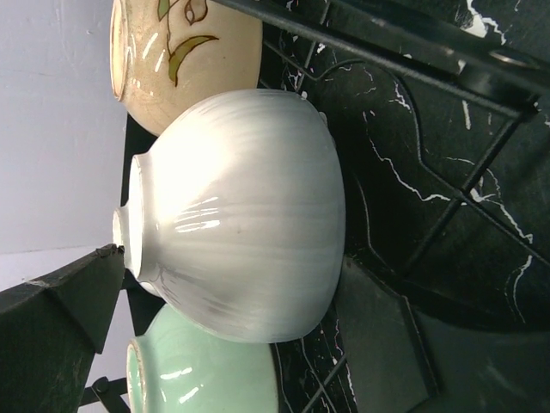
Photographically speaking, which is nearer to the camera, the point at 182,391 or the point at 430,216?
the point at 430,216

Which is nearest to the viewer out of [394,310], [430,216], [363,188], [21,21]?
[394,310]

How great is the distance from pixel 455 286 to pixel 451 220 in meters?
0.023

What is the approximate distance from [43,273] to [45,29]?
456 millimetres

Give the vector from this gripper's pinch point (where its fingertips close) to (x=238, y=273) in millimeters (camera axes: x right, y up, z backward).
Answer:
(9, -2, 29)

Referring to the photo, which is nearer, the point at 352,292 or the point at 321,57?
the point at 352,292

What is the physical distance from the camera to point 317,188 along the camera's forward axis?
0.121 metres

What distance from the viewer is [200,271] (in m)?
0.120

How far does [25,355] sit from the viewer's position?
0.077 meters

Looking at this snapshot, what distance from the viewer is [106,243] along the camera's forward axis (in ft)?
2.257

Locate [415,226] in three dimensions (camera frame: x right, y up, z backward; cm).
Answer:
(5.5, -0.8, -15.1)

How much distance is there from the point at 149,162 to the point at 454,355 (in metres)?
0.112

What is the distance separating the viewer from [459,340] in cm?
6.4

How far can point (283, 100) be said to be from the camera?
0.448 ft

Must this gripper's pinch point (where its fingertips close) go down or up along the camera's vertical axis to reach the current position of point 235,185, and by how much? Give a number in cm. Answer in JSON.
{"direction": "up", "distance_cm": 2.6}

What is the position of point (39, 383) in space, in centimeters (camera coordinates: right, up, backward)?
(-5.5, -4.2, -8.2)

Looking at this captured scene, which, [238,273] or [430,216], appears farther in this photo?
[430,216]

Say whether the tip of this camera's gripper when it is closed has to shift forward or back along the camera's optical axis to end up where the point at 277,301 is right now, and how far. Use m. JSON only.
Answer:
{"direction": "back", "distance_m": 0.025}

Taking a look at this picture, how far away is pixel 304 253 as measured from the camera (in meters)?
0.119

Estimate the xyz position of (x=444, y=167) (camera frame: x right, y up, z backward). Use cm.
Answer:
(6.0, 1.4, -13.9)

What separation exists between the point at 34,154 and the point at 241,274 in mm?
447

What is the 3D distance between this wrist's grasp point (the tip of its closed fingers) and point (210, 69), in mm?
94

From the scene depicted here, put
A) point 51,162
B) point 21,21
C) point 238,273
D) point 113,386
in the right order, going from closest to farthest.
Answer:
point 238,273 → point 113,386 → point 21,21 → point 51,162

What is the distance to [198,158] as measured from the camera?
124 millimetres

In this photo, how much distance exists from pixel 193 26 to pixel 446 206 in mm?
136

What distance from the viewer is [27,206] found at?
1.722 ft
